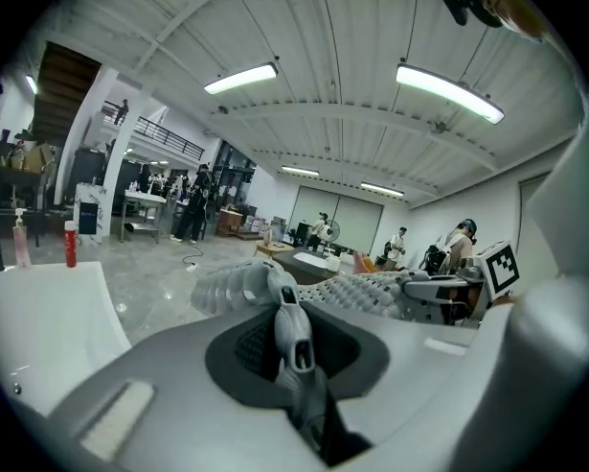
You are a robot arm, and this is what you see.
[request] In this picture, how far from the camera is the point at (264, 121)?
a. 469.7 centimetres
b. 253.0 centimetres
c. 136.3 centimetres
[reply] b
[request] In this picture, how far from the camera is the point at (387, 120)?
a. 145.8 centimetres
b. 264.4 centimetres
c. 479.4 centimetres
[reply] a
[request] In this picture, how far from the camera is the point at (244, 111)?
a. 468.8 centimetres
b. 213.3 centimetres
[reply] b
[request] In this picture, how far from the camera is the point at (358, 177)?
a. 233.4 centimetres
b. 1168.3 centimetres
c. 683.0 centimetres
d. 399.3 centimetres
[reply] d
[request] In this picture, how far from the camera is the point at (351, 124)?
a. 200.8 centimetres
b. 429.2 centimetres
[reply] a
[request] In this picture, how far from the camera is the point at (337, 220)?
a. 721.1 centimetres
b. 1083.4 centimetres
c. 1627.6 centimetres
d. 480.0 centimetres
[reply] d
